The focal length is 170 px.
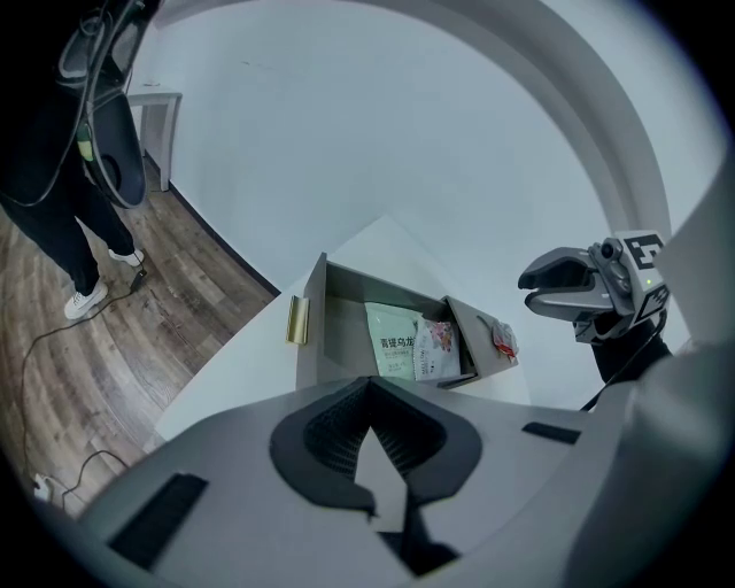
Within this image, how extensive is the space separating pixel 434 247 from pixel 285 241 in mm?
622

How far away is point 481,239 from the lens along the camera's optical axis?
0.473 metres

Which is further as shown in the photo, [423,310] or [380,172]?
[380,172]

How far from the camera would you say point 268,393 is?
0.111 meters

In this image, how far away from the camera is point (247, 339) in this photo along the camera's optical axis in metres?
0.124

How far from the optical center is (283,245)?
0.735 meters

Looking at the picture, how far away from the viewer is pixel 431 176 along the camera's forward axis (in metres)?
0.426

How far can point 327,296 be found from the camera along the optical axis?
0.190 metres

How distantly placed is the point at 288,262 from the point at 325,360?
74.9 centimetres

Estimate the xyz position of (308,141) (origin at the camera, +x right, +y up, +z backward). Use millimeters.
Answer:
(-202, 514, -458)

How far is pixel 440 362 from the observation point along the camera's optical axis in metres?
0.210

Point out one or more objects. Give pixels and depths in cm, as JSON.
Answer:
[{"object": "green packet", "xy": [391, 341], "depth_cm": 19.8}, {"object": "small red packet", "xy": [502, 339], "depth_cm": 27.8}]

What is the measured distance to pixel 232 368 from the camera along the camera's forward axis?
105 millimetres

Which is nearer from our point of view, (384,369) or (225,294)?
(384,369)

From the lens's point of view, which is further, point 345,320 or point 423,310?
point 423,310

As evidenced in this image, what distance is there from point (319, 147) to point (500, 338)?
722 millimetres

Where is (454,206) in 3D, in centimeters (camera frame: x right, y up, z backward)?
(25.4, 25.9, -45.0)

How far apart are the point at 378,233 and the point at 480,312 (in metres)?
0.275
